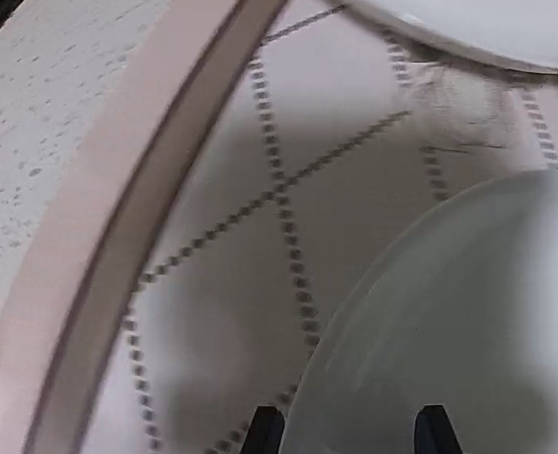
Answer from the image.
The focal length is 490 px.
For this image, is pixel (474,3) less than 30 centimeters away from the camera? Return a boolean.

true

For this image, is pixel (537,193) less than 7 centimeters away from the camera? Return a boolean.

false

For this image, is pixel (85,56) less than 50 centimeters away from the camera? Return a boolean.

true

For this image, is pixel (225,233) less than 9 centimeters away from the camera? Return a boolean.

false

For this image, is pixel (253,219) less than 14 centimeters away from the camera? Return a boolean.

false

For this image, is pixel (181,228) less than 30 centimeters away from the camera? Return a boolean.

true

